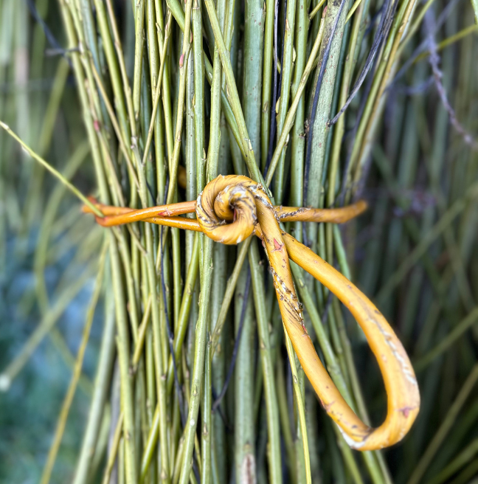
Question: How much jaw opening does the twisted knot at pixel 262,219 require? [cm] Tell me briefly.
Answer: That'd be about 6.8 centimeters.

Question: Figure out the length of the twisted knot at pixel 262,219. [cm] Tell me briefly.
Answer: 16.0 centimeters end to end.

